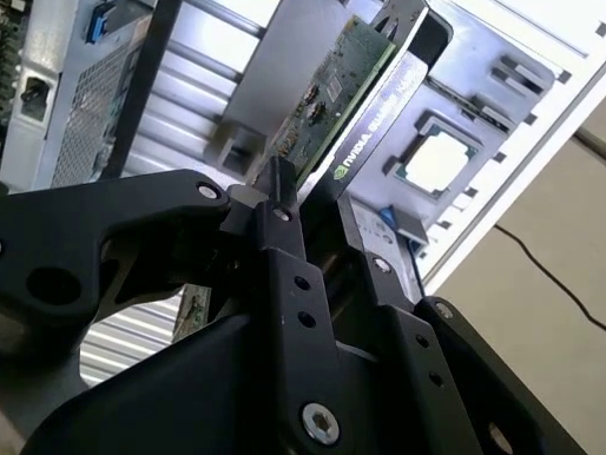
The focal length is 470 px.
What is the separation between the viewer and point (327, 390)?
69mm

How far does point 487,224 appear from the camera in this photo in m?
0.450

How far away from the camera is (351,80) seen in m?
0.136

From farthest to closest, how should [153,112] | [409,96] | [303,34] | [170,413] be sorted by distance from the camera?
1. [153,112]
2. [303,34]
3. [409,96]
4. [170,413]

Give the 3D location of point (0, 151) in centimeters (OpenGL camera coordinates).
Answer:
(-24.5, 6.1, -36.4)

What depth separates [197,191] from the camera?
10.3 cm

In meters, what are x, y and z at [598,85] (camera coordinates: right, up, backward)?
(0.238, 0.115, -0.377)

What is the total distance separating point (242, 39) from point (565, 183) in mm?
1305

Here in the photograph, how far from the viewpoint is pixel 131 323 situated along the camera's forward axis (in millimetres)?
513

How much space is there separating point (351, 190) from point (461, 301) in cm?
132.4

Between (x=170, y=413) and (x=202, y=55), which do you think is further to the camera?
(x=202, y=55)

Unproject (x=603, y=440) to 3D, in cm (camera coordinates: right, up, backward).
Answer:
(130.2, -92.3, -208.6)

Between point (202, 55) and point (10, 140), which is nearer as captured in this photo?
point (10, 140)

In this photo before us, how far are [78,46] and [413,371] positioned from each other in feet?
0.655

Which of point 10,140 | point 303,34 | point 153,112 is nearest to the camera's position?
point 10,140

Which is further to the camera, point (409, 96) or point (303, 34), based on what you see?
point (303, 34)

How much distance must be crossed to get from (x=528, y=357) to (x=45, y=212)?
1.981 m

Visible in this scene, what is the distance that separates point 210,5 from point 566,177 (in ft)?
4.335

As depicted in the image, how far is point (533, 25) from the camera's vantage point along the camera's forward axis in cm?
35.1

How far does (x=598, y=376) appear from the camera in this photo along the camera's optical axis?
1856mm

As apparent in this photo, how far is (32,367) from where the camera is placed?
0.065 m

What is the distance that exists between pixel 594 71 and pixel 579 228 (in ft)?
4.158

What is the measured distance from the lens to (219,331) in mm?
80
